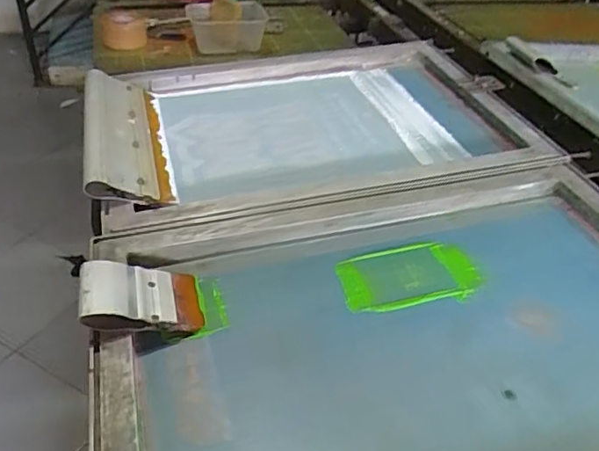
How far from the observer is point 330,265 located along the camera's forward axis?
0.671m

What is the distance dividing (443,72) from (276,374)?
72.8cm

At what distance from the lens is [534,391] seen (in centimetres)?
55.2

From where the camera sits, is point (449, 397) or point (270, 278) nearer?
point (449, 397)

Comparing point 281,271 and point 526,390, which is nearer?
point 526,390

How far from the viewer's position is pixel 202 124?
0.930 m

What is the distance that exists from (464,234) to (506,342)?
169mm

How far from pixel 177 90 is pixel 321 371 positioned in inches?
26.00

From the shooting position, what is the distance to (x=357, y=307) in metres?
0.623

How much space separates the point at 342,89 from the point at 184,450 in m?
0.720

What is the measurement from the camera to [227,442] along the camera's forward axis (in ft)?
1.652

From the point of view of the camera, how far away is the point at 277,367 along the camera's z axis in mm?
559

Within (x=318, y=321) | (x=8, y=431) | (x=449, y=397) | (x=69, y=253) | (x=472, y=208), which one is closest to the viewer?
(x=449, y=397)

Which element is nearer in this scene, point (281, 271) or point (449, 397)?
point (449, 397)

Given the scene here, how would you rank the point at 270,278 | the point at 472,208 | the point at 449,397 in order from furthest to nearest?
the point at 472,208 > the point at 270,278 > the point at 449,397

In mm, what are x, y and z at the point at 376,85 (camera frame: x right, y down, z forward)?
(142, -259, 1034)

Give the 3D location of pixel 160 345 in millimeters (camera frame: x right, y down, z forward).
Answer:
(-145, 124, 581)

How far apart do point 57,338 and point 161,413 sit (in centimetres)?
132.1

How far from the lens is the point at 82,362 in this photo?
1642 mm

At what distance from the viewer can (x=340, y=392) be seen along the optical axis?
1.770 feet

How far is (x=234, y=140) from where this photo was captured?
0.894m

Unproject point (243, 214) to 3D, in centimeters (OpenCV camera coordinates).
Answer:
(-7.1, -1.3, 71.0)

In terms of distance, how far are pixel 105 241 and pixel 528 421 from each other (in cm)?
49.9
